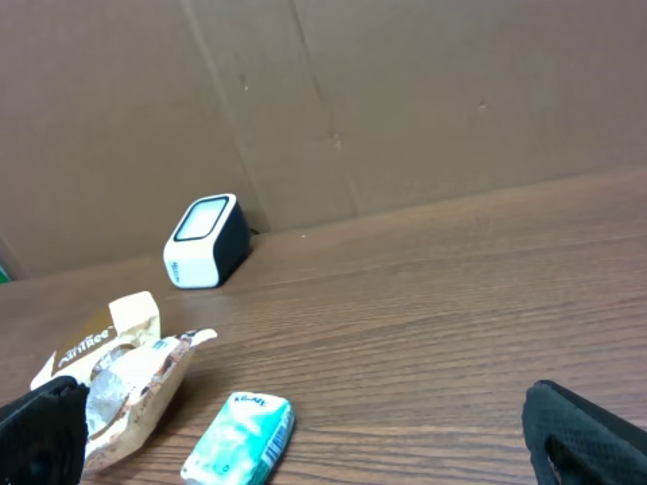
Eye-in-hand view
**Question:** Where does the teal packet sit, left or right, with respect to the gripper? Tell me briefly.
**Answer:** Looks like left.

**Question:** camera image wise should i go up or down to be aiming at the teal packet
Answer in a sentence.
**Answer:** It's down.

**Question:** How far does the camera sit from the teal packet (mm)? Tell me briefly.
**Answer:** About 294 mm from the camera.

